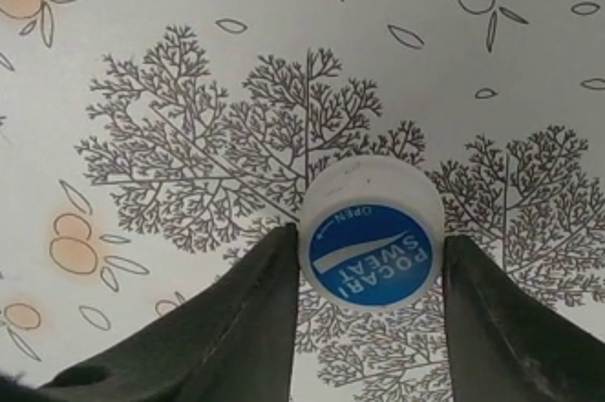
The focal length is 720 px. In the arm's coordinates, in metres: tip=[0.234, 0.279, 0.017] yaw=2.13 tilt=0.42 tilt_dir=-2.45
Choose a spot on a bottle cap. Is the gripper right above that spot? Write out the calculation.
Bottle cap: at (371, 236)
Where the gripper would land: (369, 246)
Error right in the image ≈ 0.001 m
Error up in the image ≈ 0.010 m
Image right, in the arm's axes = (cos(yaw), sin(yaw)) = (cos(2.13), sin(2.13)) = (-0.531, 0.848)
Image up, in the arm's axes = (-sin(yaw), cos(yaw)) = (-0.848, -0.531)
Move = error right · image right + error up · image up = 0.001 · (-0.531, 0.848) + 0.010 · (-0.848, -0.531) = (-0.009, -0.004) m
Target = tip + move = (0.234, 0.279) + (-0.009, -0.004) = (0.225, 0.275) m
Distance to move = √((-0.009)² + (-0.004)²) = 0.010 m
Lined up (within 0.02 m)? 0.010 < 0.02, so yes
